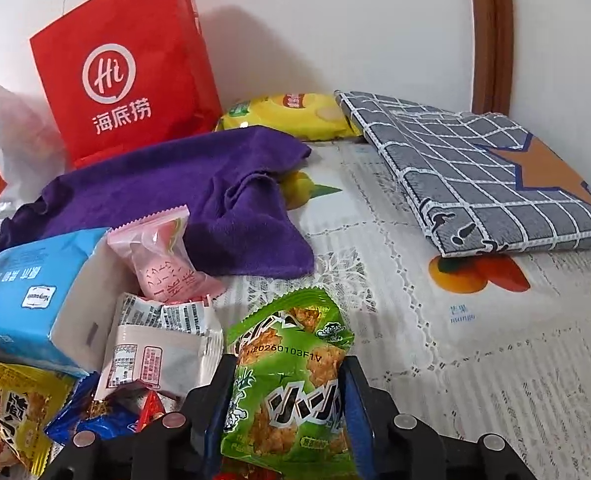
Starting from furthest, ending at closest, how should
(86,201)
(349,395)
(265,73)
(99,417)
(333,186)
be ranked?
(265,73) → (86,201) → (333,186) → (99,417) → (349,395)

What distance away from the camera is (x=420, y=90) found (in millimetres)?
455

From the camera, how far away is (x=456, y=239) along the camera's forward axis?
0.576 ft

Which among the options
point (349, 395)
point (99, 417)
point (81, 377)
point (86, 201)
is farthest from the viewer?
point (86, 201)

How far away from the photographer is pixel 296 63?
424 millimetres

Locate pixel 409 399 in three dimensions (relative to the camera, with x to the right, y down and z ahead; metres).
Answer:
(0.055, 0.073, 0.122)

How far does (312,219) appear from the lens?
240mm

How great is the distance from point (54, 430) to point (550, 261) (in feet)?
1.172

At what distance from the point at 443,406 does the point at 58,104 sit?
0.519 m

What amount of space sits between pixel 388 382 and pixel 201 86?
0.370 meters

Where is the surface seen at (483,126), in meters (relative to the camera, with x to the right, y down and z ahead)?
(0.264, -0.172, 0.353)

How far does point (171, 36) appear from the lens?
0.271 meters

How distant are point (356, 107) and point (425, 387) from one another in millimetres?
292

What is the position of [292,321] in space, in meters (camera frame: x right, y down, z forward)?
(-0.001, 0.030, 0.110)

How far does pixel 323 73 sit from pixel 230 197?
0.334m

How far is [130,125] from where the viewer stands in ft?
1.108

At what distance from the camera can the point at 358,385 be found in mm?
87

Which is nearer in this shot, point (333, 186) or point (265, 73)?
point (333, 186)

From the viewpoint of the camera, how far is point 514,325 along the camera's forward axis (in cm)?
14.3

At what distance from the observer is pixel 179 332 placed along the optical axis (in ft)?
0.483

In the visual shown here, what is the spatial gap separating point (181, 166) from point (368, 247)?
256mm

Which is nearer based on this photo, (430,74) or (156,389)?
(156,389)
